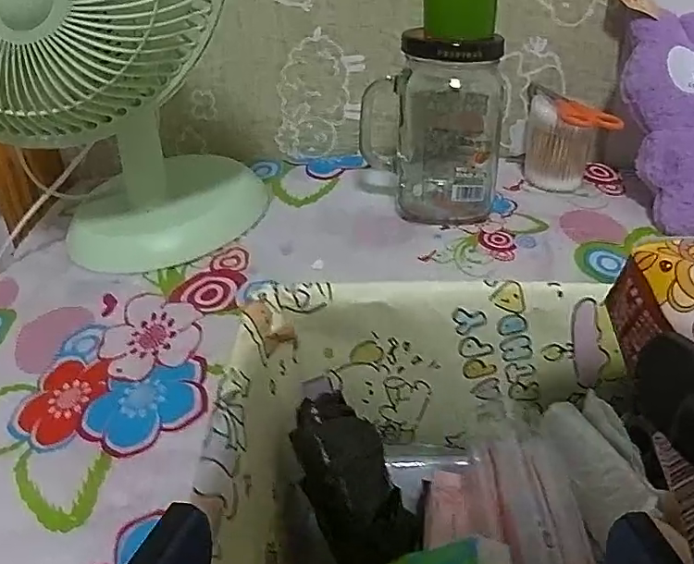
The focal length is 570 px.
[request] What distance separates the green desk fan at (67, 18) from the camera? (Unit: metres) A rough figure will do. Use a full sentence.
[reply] The estimated depth of the green desk fan at (67, 18) from the camera is 0.26 metres.
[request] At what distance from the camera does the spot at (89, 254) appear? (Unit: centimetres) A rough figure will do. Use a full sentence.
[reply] The estimated depth of the spot at (89, 254) from the camera is 41 centimetres.
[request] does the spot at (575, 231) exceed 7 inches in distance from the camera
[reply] yes
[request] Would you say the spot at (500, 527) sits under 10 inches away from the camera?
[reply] yes
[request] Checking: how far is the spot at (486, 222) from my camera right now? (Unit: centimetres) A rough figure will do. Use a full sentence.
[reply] The depth of the spot at (486, 222) is 43 centimetres.
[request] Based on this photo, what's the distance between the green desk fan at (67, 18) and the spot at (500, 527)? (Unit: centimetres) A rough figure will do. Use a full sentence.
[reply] From the green desk fan at (67, 18) to the spot at (500, 527) it is 31 centimetres.
